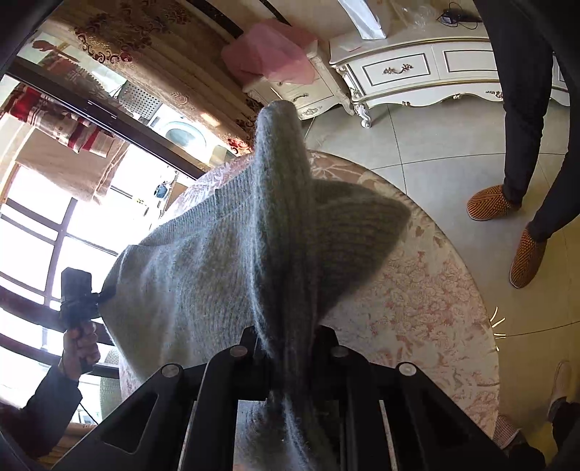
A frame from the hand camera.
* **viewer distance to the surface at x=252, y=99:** 118.0 cm
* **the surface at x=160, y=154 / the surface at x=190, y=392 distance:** 119.3 cm
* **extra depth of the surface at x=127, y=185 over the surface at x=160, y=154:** 128.8 cm
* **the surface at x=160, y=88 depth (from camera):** 70.1 cm
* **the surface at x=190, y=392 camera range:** 6.5 cm
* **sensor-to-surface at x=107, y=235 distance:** 202.6 cm
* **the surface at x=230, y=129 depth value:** 101.5 cm
